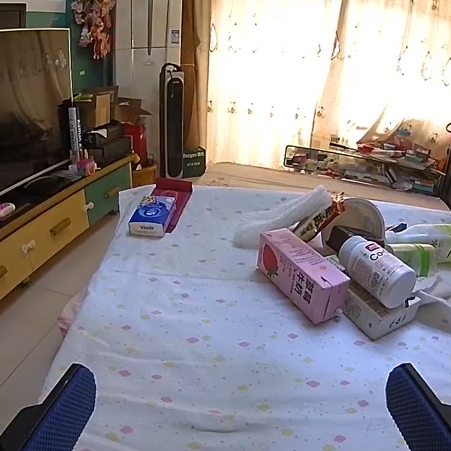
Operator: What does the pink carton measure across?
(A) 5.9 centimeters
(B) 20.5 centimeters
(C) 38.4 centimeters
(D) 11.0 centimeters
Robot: (A)
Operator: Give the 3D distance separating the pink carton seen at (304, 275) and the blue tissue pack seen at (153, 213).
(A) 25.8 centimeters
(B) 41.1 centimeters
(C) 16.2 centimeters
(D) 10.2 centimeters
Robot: (A)
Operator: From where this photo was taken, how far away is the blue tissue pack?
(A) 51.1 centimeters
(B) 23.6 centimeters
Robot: (A)
